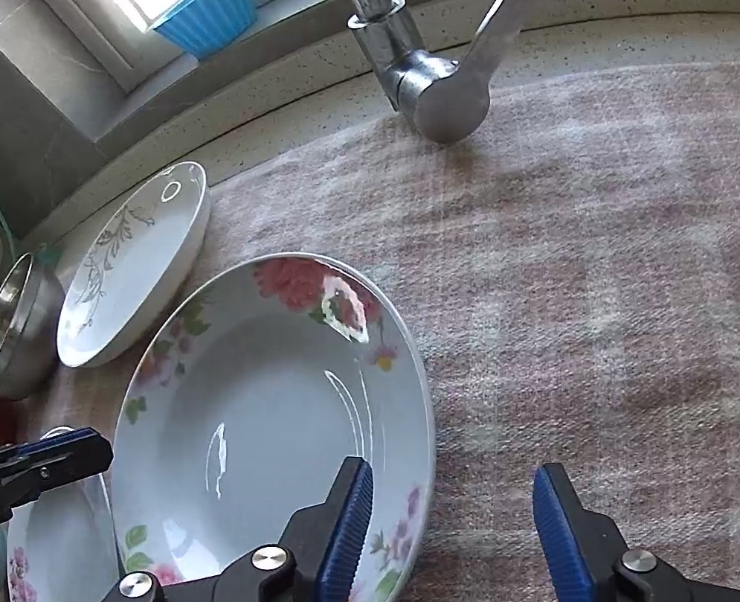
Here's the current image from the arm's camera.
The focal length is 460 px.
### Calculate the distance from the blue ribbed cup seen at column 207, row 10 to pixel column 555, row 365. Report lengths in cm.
~45.3 cm

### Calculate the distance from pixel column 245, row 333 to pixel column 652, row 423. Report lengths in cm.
~18.2 cm

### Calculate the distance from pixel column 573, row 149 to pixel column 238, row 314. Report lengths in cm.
~18.5 cm

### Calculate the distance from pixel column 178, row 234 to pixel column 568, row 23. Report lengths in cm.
~37.4 cm

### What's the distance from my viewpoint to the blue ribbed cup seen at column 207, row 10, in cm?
~37.4 cm

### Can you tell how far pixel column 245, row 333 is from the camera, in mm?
~218 mm

